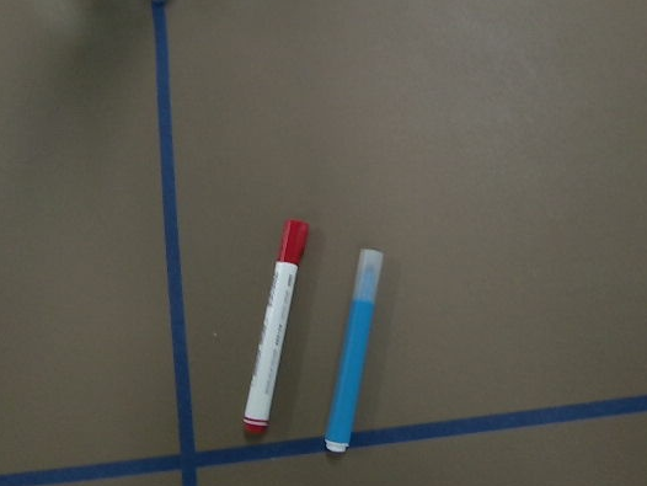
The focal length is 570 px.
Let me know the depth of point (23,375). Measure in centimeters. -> 41.1 cm
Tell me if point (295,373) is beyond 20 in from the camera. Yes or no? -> No
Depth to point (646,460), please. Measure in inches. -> 13.5 in
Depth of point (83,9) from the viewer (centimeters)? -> 48.1 cm
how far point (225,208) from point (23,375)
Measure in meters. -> 0.184 m
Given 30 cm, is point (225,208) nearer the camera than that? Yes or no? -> No
